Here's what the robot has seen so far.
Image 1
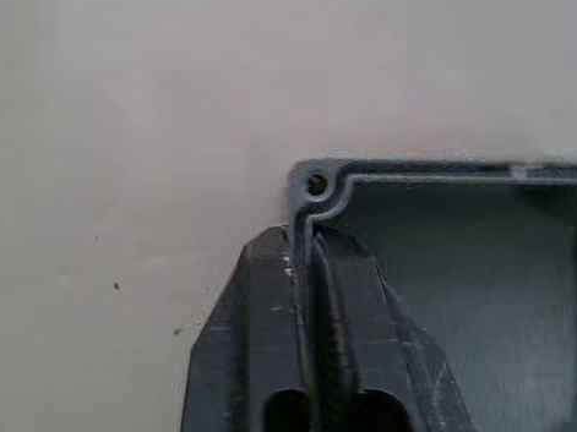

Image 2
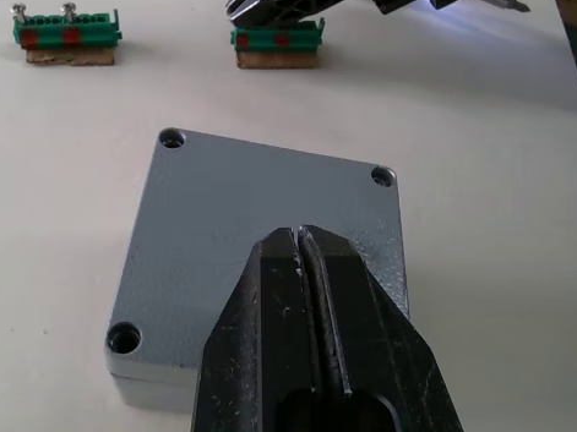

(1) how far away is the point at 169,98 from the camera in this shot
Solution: 22.9 cm.
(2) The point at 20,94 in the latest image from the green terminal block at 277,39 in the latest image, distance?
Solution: 12.8 cm.
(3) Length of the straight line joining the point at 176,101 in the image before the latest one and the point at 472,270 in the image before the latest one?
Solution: 7.1 cm.
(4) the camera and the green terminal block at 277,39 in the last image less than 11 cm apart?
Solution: No.
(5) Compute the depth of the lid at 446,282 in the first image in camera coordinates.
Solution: 10.0 cm.
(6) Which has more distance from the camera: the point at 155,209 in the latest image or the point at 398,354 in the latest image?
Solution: The point at 155,209 in the latest image.
